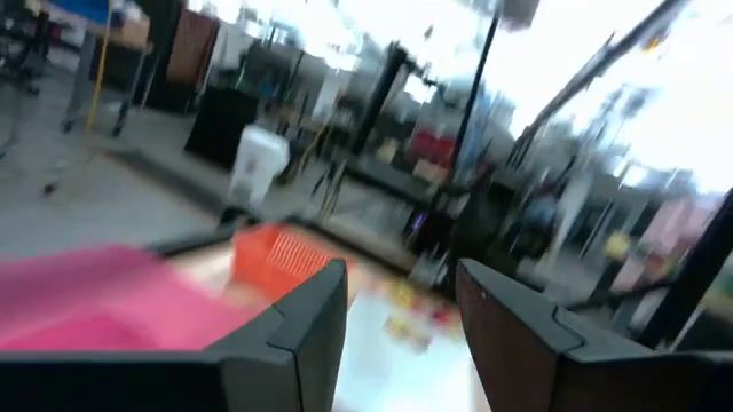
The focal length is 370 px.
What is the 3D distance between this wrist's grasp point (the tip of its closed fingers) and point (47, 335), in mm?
349

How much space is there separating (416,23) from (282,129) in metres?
2.022

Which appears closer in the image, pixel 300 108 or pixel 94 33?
pixel 94 33

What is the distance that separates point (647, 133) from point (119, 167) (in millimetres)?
5081

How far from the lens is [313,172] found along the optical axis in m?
4.910

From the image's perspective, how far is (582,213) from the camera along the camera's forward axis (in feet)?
13.445

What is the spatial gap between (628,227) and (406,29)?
321.6 centimetres

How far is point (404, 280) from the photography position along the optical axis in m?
0.757

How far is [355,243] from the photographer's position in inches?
32.34

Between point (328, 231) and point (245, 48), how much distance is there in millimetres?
4552

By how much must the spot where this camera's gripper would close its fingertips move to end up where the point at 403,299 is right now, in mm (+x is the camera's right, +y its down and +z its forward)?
(50, 141, 550)

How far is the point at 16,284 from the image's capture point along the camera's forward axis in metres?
0.284

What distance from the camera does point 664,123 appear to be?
147.44 inches

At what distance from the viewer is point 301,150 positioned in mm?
4702

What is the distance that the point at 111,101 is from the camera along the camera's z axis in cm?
379.3

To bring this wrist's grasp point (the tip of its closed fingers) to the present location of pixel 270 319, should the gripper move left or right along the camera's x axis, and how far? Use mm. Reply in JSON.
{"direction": "left", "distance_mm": 28}

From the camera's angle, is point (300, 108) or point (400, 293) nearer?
point (400, 293)

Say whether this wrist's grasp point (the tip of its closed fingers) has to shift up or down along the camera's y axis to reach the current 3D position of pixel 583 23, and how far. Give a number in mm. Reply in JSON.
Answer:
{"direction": "up", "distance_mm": 1576}

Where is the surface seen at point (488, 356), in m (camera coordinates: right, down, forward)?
(0.027, 0.034, 0.084)

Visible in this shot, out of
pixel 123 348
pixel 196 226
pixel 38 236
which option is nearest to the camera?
pixel 123 348

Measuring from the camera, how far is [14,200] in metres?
2.059

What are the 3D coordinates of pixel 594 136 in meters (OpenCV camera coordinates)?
(2.405, -0.776, 3.928)

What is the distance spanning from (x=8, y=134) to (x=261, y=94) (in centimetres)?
237.7

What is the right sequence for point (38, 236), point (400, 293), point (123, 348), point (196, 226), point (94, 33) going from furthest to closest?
point (94, 33) > point (196, 226) > point (38, 236) > point (400, 293) > point (123, 348)

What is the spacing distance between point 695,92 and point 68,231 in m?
5.228

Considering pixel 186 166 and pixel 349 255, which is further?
pixel 186 166

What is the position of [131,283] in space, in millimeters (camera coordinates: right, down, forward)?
(-229, 71, 353)
